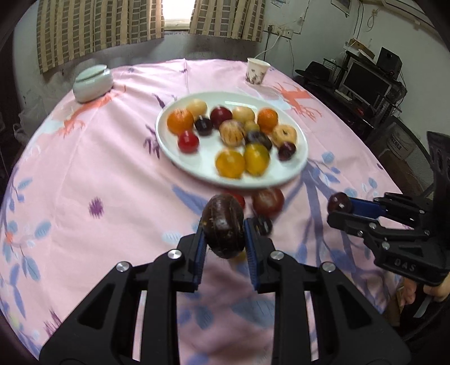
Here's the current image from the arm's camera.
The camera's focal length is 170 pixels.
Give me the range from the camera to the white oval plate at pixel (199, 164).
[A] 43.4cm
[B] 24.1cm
[B]
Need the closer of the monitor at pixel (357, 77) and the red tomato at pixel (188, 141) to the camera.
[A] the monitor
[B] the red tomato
[B]
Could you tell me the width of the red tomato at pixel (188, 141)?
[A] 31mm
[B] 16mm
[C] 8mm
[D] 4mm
[A]
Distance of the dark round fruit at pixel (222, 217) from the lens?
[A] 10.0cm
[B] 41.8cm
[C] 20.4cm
[A]
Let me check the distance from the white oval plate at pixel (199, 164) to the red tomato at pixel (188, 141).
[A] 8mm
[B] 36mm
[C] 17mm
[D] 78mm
[B]
